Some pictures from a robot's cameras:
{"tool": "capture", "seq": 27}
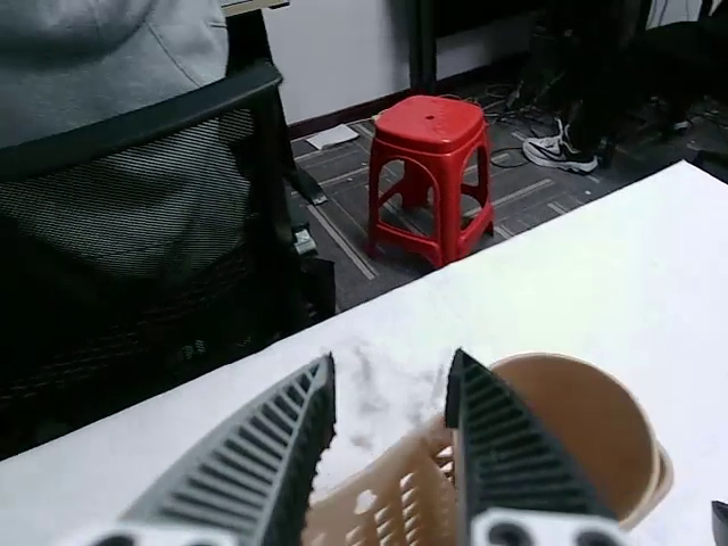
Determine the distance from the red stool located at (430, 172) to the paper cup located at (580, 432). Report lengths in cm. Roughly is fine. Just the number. 116
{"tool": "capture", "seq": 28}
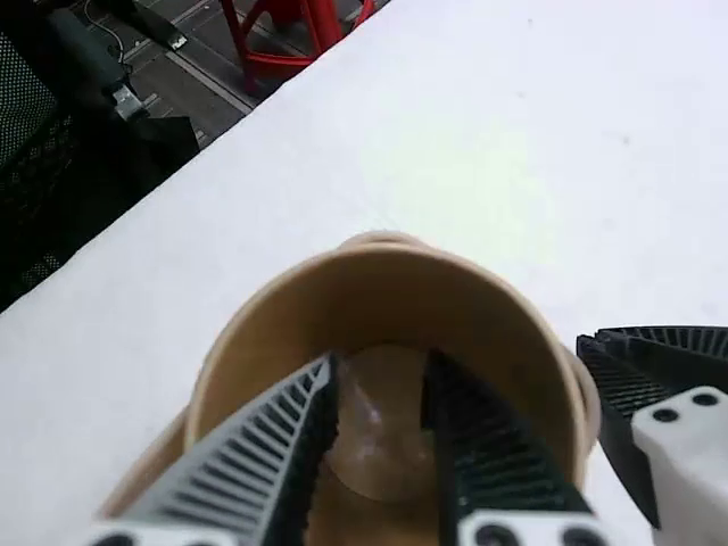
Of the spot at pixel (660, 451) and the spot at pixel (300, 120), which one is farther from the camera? spot at pixel (300, 120)
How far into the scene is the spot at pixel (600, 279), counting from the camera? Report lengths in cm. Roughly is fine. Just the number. 28
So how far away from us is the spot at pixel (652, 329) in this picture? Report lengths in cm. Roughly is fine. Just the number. 17
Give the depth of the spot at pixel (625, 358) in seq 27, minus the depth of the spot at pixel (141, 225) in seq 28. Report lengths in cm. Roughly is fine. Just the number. 9
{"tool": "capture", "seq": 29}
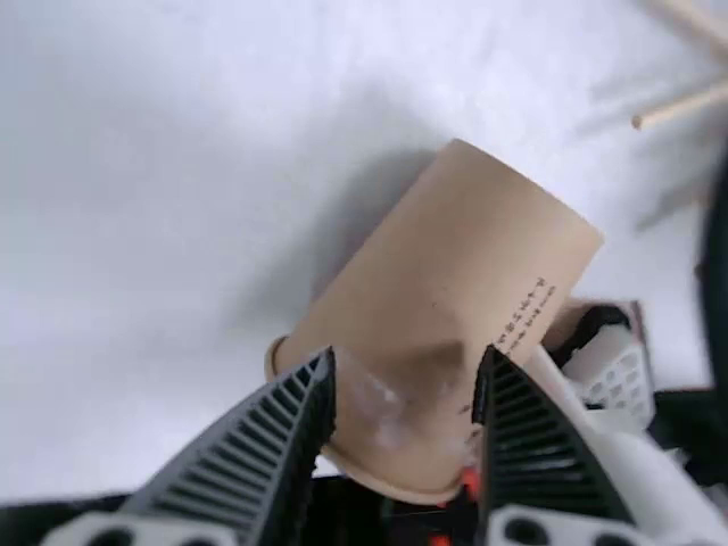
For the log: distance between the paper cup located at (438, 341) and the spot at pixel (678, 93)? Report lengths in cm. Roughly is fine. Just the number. 12
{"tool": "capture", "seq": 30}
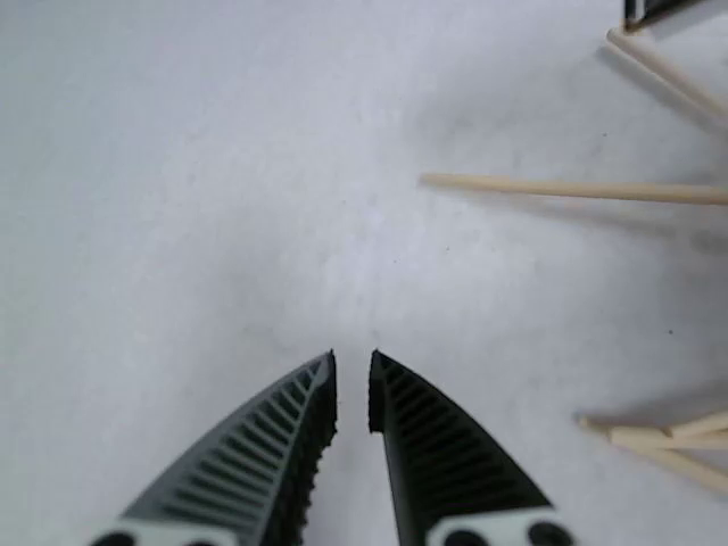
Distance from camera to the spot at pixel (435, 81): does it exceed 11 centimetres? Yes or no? Yes.
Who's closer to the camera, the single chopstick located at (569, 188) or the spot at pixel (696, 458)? spot at pixel (696, 458)
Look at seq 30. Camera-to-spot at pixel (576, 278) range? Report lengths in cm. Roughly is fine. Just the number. 17
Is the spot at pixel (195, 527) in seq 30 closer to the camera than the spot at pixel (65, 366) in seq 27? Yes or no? Yes.
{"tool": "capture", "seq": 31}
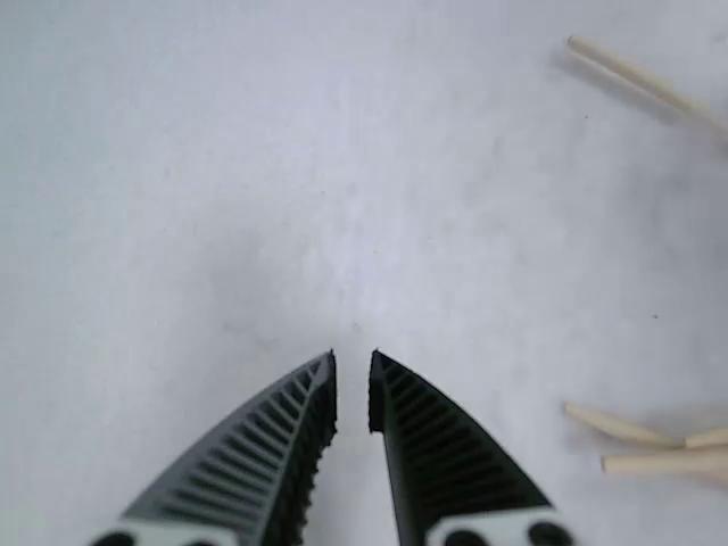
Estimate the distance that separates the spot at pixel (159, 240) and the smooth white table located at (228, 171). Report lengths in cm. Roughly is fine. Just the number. 4
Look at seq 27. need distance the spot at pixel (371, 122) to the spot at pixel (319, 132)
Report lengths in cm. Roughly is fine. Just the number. 23
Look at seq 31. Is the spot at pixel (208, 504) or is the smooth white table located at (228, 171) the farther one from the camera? smooth white table located at (228, 171)
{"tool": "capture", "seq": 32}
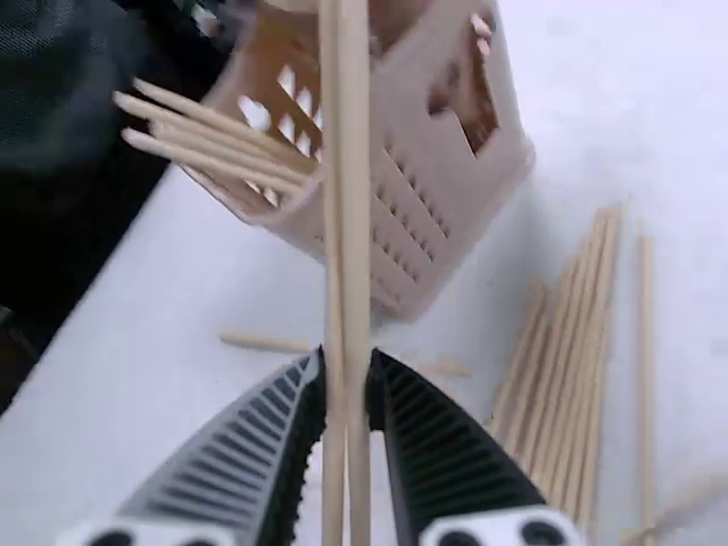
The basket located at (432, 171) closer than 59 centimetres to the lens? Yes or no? Yes.
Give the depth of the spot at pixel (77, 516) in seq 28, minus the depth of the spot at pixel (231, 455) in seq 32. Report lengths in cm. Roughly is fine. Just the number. 17
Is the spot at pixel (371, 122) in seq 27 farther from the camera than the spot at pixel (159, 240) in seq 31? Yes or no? Yes.
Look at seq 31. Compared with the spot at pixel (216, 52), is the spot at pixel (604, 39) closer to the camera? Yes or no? Yes.
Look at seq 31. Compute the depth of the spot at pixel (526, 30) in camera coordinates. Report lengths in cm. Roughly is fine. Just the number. 21
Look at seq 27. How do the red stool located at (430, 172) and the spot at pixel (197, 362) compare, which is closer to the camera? spot at pixel (197, 362)
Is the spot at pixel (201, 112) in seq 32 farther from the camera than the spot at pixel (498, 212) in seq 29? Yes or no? Yes.
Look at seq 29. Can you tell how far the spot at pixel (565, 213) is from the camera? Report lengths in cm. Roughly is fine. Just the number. 13
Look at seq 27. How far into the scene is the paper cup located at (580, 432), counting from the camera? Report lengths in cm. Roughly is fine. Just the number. 22
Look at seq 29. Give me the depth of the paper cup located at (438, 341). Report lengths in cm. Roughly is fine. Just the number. 13
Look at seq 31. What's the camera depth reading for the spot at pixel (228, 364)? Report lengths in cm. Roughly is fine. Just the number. 20
